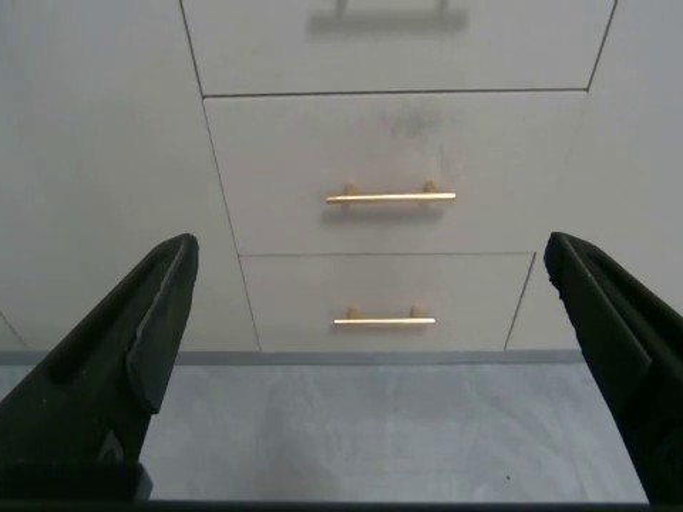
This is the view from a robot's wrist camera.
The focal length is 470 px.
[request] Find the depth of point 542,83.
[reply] Looks like 0.482 m.
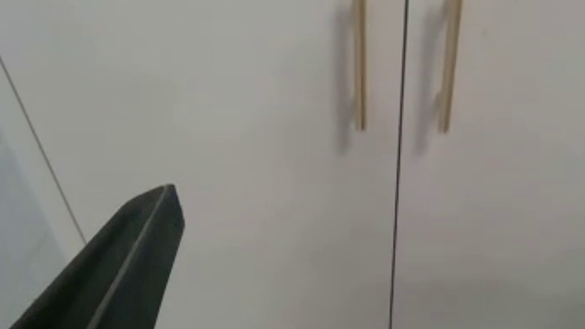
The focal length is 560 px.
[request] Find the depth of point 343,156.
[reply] Looks like 0.585 m.
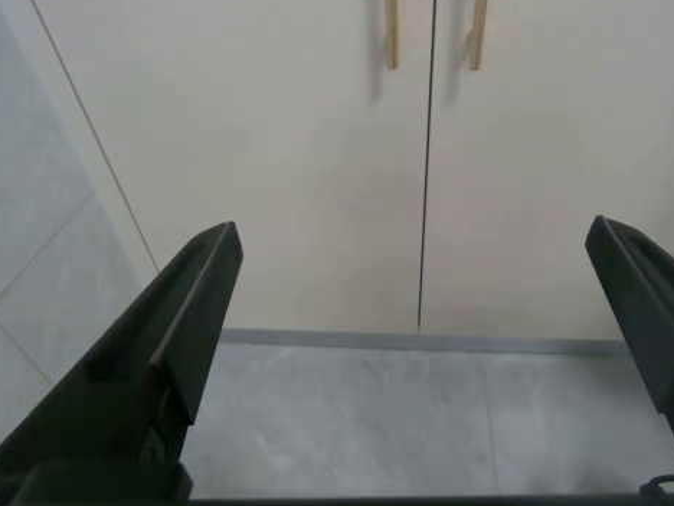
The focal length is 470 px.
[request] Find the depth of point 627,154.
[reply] Looks like 0.494 m.
